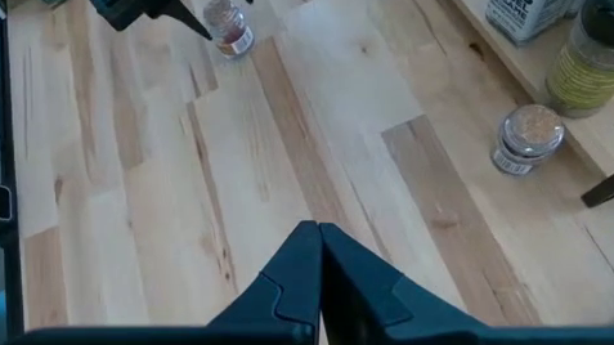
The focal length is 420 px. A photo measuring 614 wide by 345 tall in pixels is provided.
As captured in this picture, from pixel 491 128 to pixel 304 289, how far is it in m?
0.345

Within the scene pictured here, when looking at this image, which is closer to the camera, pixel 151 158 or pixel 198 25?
pixel 198 25

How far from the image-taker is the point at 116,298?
0.395 metres

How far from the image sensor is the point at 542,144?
0.303 m

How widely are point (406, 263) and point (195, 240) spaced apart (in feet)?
0.641

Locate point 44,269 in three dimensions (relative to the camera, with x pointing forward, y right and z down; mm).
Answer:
(423, -279, 103)

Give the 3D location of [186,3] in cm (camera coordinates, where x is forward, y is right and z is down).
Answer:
(50.2, -15.0, -21.0)

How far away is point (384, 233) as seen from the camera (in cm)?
36.1

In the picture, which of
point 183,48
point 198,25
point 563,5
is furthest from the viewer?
point 183,48

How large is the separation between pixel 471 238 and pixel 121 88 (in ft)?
1.342

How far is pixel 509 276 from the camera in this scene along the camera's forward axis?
330mm

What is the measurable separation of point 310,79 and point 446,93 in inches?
5.15

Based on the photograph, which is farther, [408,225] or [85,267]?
[85,267]

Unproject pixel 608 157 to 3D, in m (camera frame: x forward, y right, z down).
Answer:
(0.300, 0.207, -0.010)

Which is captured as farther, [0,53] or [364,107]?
[0,53]

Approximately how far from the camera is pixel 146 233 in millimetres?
411

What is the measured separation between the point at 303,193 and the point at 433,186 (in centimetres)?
11.4

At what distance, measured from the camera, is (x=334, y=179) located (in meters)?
0.386

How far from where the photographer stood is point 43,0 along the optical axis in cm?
54.5

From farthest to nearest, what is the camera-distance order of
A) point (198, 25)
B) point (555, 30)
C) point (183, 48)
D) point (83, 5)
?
1. point (83, 5)
2. point (183, 48)
3. point (198, 25)
4. point (555, 30)

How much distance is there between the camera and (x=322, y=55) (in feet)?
1.418

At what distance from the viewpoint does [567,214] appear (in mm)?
335

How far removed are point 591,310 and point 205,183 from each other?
1.098 feet
